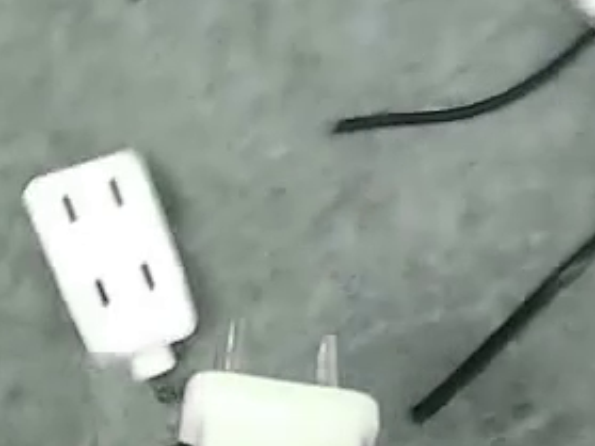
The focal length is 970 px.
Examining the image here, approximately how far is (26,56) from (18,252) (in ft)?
0.167

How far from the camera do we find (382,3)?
0.284 m

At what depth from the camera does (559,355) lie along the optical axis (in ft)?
0.992

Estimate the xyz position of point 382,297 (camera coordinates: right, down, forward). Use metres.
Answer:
(0.025, 0.022, 0.285)

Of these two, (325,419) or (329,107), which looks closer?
(325,419)

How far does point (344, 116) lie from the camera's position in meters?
0.281

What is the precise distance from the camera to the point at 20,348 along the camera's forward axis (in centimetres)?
25.7

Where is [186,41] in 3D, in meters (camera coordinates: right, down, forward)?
(-0.030, -0.049, 0.269)

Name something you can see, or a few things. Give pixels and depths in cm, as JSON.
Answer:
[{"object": "white outlet block", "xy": [109, 257], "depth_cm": 24.4}, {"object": "white two-prong plug", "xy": [280, 442], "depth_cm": 12.4}]

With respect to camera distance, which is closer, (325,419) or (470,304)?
(325,419)

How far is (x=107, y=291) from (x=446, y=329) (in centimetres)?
10.6

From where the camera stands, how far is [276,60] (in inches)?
10.86

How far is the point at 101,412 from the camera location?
0.864 ft

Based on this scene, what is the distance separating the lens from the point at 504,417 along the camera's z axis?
0.298 metres

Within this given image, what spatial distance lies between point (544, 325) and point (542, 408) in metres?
0.027

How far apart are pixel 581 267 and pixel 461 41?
0.261 ft

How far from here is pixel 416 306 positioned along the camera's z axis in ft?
0.946
